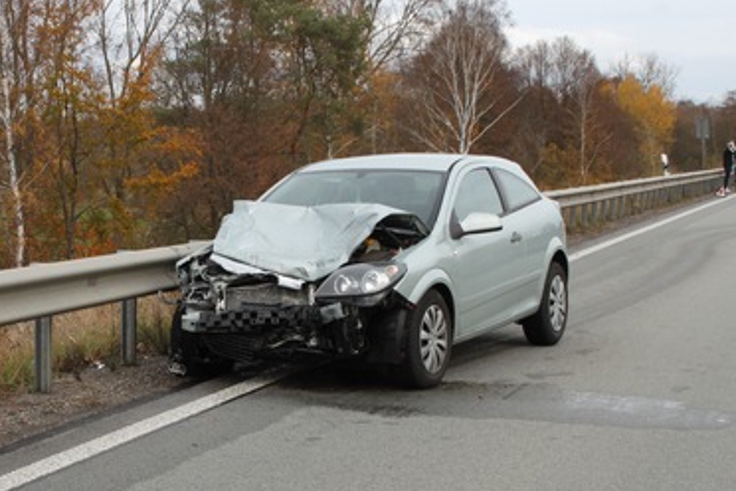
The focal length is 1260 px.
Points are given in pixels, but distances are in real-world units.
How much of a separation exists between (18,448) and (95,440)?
1.36 feet

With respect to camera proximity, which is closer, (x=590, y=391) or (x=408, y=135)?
(x=590, y=391)

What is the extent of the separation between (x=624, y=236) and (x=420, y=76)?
165 ft

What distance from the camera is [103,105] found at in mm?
44579

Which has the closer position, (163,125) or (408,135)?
(163,125)

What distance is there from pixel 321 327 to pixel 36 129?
3834 cm

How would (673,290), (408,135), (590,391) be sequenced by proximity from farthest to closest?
1. (408,135)
2. (673,290)
3. (590,391)

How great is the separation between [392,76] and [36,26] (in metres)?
28.7

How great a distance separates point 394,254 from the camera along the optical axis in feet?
27.6

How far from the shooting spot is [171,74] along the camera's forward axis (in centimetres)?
4942

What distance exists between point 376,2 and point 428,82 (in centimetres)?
524

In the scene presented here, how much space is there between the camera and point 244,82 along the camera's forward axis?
50.5 m

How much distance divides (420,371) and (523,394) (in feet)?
2.32

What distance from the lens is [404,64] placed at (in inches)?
2843

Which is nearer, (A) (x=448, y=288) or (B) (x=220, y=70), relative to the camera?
(A) (x=448, y=288)

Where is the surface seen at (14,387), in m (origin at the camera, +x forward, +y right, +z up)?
(7.93, -2.26, -0.90)

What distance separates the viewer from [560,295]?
10736 millimetres

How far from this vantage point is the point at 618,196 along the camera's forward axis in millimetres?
26826

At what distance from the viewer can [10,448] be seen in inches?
253

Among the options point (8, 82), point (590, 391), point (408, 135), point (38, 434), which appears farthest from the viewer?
point (408, 135)

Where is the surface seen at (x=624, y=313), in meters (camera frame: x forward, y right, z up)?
(12.54, 2.51, -0.68)

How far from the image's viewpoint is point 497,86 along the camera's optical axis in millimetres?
76791

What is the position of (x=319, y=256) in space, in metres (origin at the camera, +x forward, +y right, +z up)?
(8.25, -0.32, -0.07)
